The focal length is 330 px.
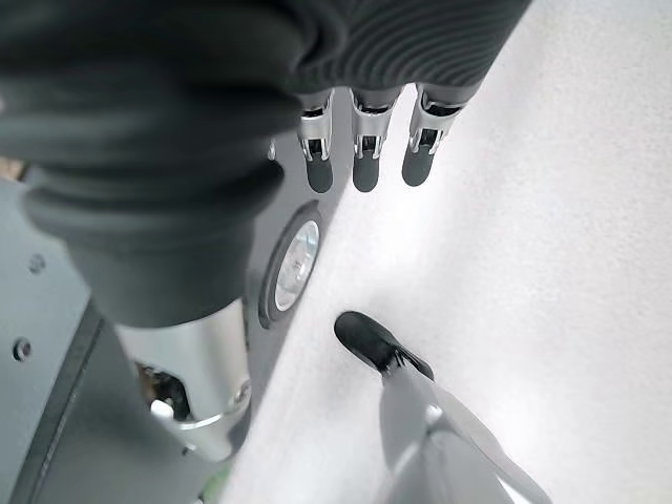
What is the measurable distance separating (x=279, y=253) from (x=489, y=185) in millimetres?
392

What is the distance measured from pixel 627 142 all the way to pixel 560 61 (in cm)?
17.7

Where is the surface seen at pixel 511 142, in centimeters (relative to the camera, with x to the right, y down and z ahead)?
(32.9, -21.6, 57.1)

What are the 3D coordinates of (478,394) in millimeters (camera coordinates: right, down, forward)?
(259, 206, 546)

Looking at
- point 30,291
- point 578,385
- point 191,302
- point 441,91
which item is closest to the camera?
point 191,302

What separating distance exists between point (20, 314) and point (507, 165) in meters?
0.650

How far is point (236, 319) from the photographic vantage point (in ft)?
0.264

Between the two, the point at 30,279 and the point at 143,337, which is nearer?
the point at 143,337

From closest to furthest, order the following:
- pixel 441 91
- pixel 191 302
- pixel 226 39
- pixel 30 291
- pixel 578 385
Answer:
pixel 226 39 < pixel 191 302 < pixel 441 91 < pixel 30 291 < pixel 578 385

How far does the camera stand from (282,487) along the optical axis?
0.593 meters

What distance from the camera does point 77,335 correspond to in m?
0.173

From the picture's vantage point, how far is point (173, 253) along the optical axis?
0.061 m

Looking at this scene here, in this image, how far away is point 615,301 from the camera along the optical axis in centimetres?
52.2

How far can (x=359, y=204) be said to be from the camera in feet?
1.977

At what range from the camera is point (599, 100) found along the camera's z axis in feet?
1.813

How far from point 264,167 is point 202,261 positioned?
0.072 feet

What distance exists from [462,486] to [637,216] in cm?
56.9

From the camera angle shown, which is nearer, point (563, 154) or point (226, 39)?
point (226, 39)

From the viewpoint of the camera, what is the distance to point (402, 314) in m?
0.575

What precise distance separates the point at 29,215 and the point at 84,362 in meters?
0.165

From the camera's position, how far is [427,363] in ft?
1.845

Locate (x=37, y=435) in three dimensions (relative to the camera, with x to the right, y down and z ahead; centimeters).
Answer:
(-14.5, 8.6, 17.1)

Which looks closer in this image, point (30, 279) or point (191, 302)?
point (191, 302)
